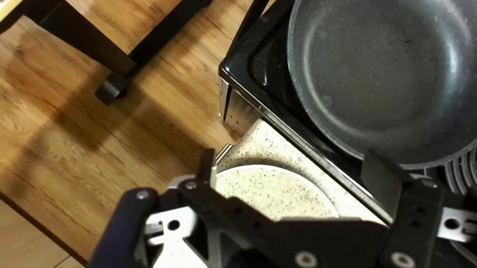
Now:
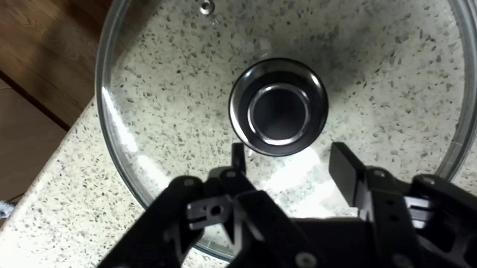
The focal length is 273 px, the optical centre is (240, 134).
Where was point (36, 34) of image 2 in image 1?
[21, 138]
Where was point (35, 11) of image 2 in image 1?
[24, 119]
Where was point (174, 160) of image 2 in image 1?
out of view
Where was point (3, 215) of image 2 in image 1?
out of view
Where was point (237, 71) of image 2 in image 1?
hidden
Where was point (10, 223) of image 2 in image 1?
out of view
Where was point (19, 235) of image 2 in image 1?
out of view
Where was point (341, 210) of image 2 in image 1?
out of view
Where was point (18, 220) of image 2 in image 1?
out of view
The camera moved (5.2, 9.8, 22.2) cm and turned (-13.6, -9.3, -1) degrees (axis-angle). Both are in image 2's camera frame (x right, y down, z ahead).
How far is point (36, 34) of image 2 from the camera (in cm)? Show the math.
In image 1: (21, 138)
Lens distortion: small
With the camera's turn undone = (21, 138) rotated by (13.6, 9.3, 1) degrees = (82, 72)
Shift in x = 82 - 36 = 46 px
Pixels from centre = 82 - 240 = -158 px
Depth = (focal length * move right - pixels from centre * move ahead) / shift = (273 * 5.2 - (-158) * 22.2) / 46 = (1419.6 - (-3507.6)) / 46 = 4927.2 / 46 = 107.1 cm
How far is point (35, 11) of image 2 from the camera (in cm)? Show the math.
In image 1: (24, 119)
Lens distortion: small
With the camera's turn undone = (24, 119) rotated by (13.6, 9.3, 1) degrees = (82, 54)
Shift in x = 82 - 35 = 47 px
Pixels from centre = 82 - 240 = -158 px
Depth = (focal length * move right - pixels from centre * move ahead) / shift = (273 * 5.2 - (-158) * 22.2) / 47 = (1419.6 - (-3507.6)) / 47 = 4927.2 / 47 = 104.8 cm
